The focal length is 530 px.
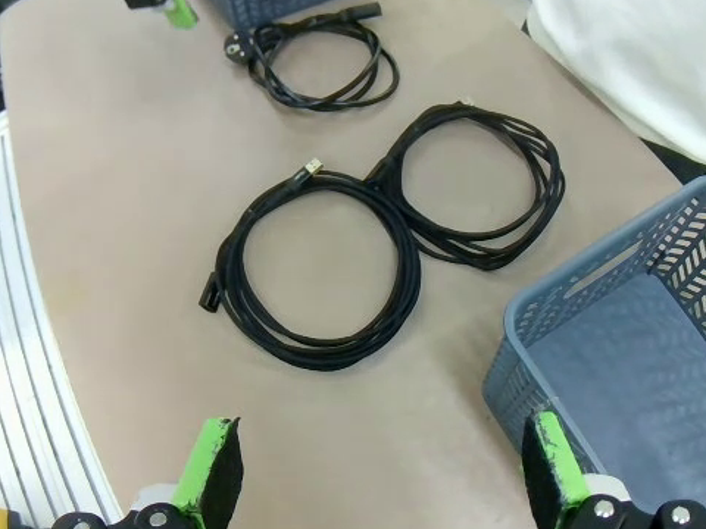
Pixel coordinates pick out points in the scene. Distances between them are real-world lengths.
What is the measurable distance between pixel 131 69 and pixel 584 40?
51.9cm

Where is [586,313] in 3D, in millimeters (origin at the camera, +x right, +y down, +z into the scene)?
(193, 40, 411)

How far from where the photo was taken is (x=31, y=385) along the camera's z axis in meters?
0.528

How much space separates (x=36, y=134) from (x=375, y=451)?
1.660 ft

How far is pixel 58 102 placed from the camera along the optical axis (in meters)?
0.551

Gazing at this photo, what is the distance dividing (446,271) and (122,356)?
278mm

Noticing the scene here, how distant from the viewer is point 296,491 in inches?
14.07

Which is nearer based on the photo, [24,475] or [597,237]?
[597,237]

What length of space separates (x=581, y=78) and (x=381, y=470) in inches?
18.32

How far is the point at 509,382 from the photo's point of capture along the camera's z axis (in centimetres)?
31.3

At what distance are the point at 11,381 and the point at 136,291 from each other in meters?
0.268

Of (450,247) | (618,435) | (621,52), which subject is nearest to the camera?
(618,435)

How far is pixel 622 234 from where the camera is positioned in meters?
0.310

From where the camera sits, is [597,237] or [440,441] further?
[597,237]

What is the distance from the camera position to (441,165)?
487 millimetres

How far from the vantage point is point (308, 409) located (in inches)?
15.19

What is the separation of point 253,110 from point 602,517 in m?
0.510

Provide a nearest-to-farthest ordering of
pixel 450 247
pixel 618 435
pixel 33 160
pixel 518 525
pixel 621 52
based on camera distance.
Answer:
pixel 518 525, pixel 618 435, pixel 450 247, pixel 621 52, pixel 33 160

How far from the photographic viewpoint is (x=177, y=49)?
0.582m

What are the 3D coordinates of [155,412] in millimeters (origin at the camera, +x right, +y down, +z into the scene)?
(-155, 114, 386)

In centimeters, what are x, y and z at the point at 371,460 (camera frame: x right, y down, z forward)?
(1.3, 14.2, 36.7)

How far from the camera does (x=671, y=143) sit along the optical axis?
0.477 m

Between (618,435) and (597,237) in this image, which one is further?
(597,237)
